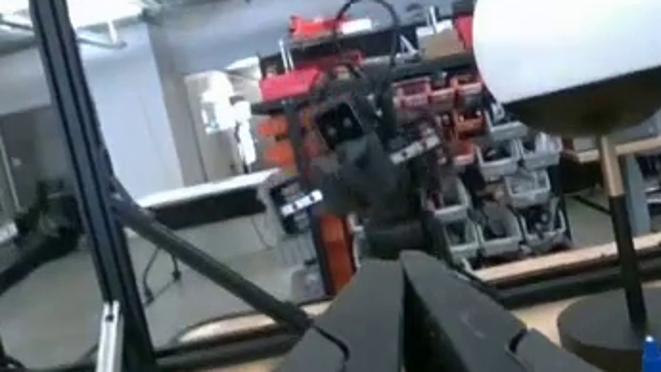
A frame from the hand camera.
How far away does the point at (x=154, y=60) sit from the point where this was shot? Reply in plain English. It's about 4902 mm away.
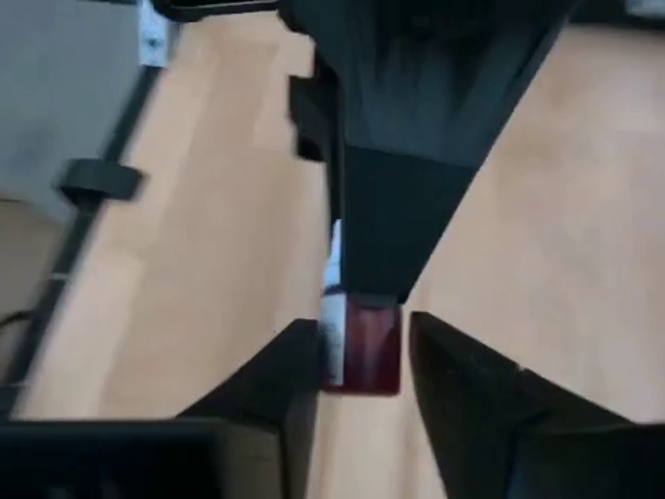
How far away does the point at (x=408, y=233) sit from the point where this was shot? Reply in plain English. It's about 90 mm away.
